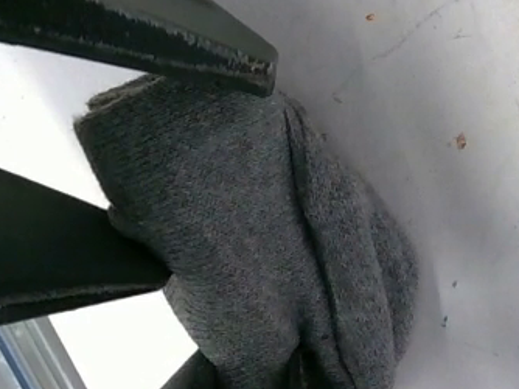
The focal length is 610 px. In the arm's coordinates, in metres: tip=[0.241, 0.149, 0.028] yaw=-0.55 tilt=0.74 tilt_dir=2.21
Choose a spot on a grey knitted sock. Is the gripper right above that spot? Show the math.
Grey knitted sock: at (282, 248)
Spot straight below the gripper: (306, 320)
Gap right in the picture ~ 0.009 m (as if seen from straight overhead; perspective puts the point's pixel left of the landing spot)
Gap up in the picture ~ 0.036 m
Picture right, in the arm's axes = (cos(yaw), sin(yaw)) = (cos(-0.55), sin(-0.55)) = (0.853, -0.523)
Picture up, in the arm's axes = (-sin(yaw), cos(yaw)) = (0.523, 0.853)
Move = gap right * picture right + gap up * picture up = 0.009 * (0.853, -0.523) + 0.036 * (0.523, 0.853) = (0.027, 0.026) m
Goal = tip + move = (0.241, 0.149) + (0.027, 0.026) = (0.268, 0.175) m
Length of the move = sqrt(0.027**2 + 0.026**2) = 0.037 m
Lined up (within 0.02 m)? 0.037 >= 0.02, so no
